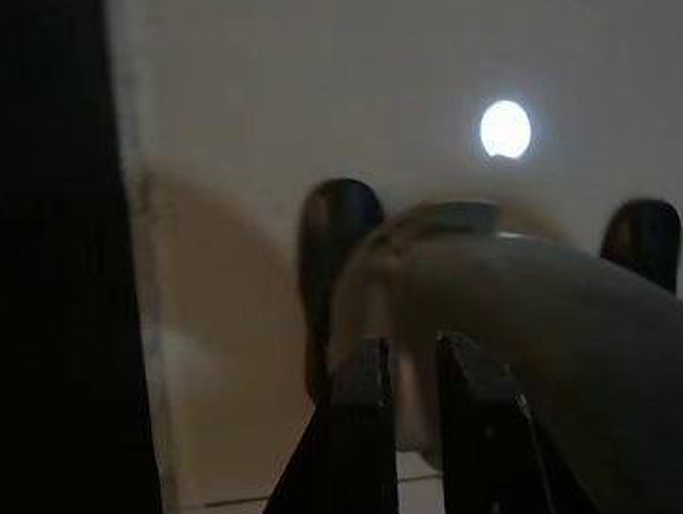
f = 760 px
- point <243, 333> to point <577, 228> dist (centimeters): 29.4
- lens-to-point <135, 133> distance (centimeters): 58.2
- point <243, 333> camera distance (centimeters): 61.8
